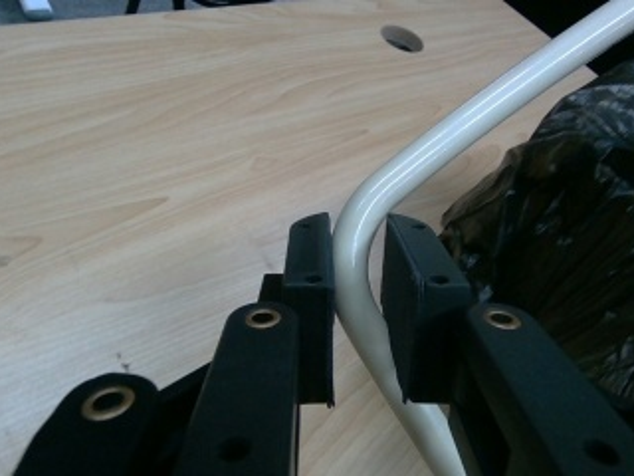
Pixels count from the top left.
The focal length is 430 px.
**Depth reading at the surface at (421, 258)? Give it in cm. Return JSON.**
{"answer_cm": 8.4}

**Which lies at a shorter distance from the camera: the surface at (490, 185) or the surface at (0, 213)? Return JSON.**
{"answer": "surface at (490, 185)"}

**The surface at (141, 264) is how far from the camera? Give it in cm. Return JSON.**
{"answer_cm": 24.1}

